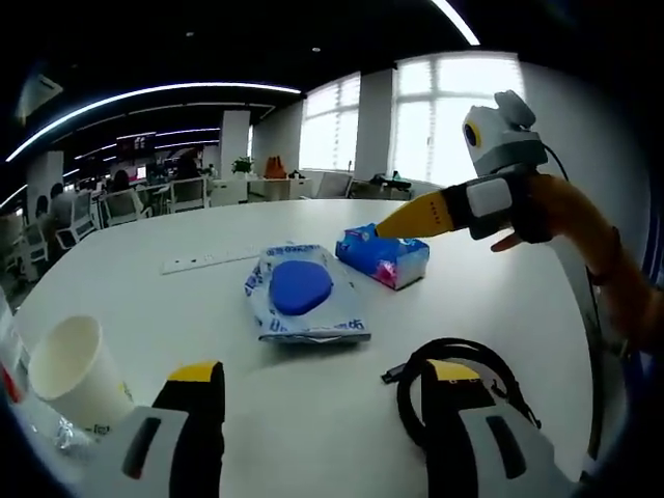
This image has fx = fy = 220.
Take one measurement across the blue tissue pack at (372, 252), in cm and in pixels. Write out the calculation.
Real size ≈ 15.7 cm
Endpoints: (339, 240), (424, 271)
Size in the image = √((424 − 339)² + (271 − 240)²) = 90 px
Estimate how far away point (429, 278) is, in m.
0.349
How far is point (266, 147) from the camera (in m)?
4.628
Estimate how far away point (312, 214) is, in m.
0.760
